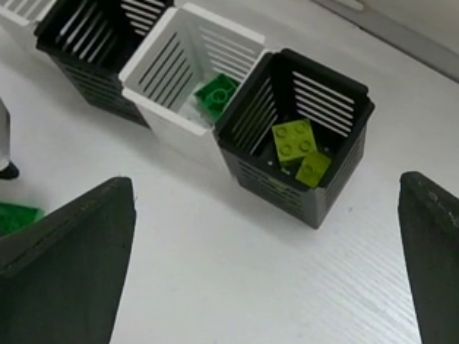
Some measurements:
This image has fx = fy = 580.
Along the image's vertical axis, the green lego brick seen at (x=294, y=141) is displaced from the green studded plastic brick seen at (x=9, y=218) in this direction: up.
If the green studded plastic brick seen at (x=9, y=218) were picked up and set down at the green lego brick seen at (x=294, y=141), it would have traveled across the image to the right.
